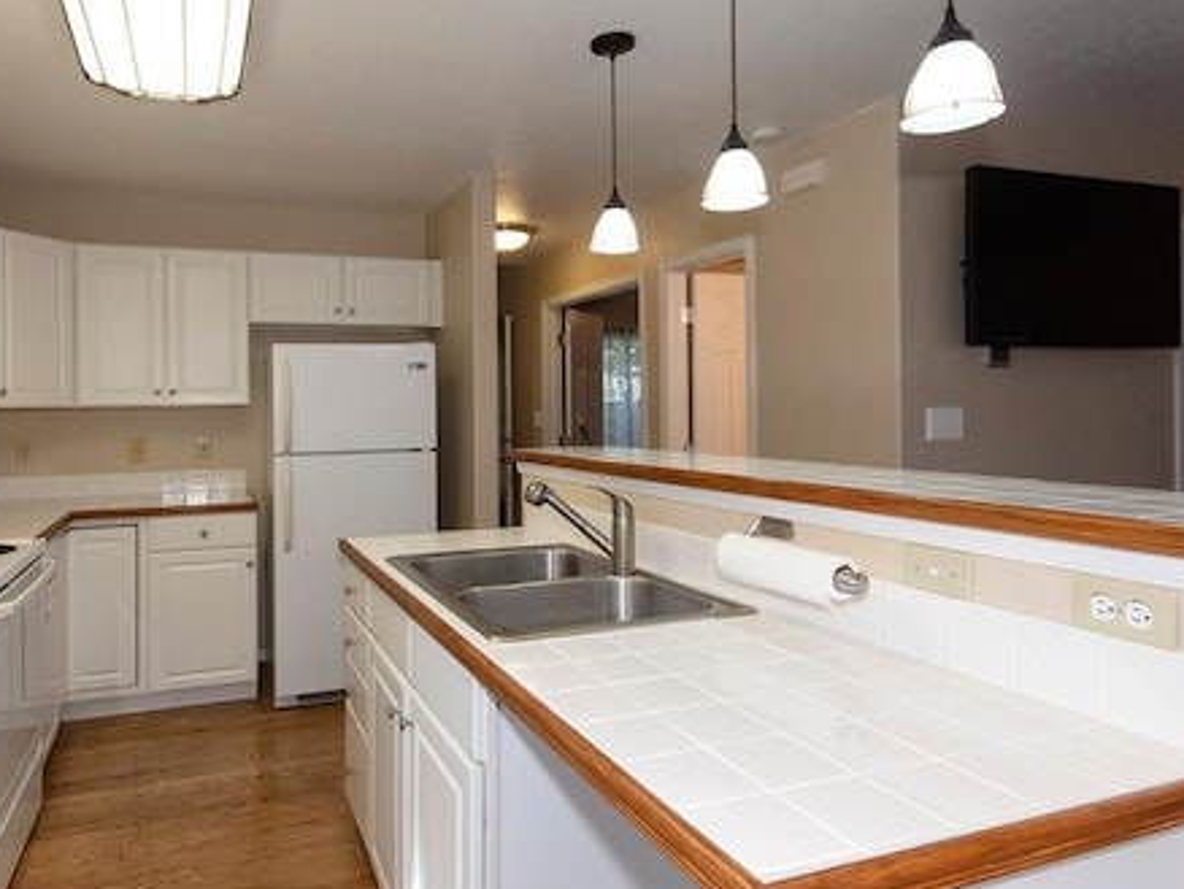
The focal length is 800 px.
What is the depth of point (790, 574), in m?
1.355
